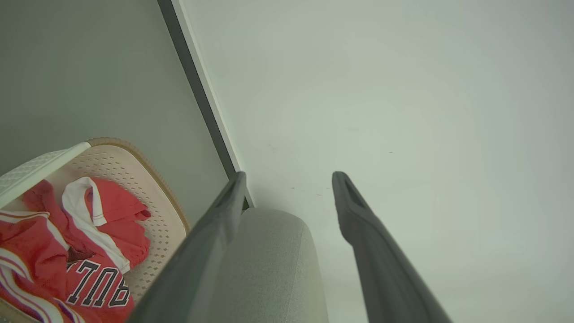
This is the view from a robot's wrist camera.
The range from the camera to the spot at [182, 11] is 539mm.
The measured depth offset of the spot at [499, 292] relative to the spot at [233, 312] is 491mm.
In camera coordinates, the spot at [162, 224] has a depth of 450mm.
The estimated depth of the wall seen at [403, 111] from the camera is 607mm.
